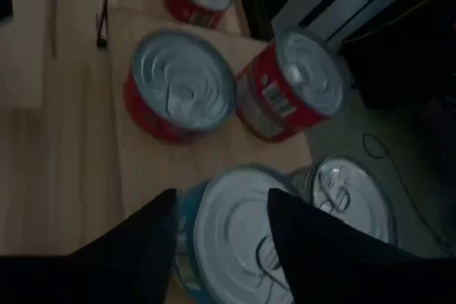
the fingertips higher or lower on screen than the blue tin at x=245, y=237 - higher
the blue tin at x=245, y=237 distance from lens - 6 in
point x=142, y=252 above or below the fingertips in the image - below
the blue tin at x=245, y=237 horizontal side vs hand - right
